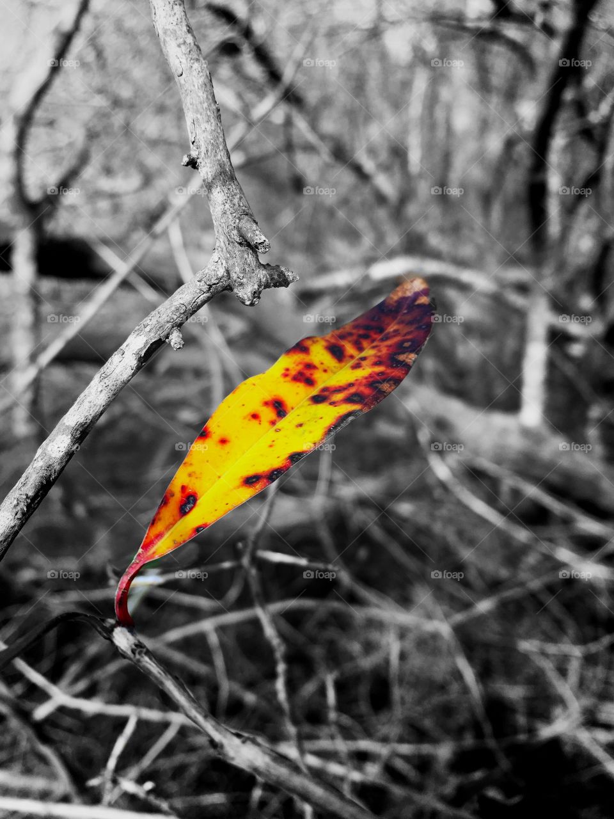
Tip to tip, the leaf seen at (285, 418) measures about 95 mm.
From where the picture was taken, the leaf seen at (285, 418) is about 177 mm away.
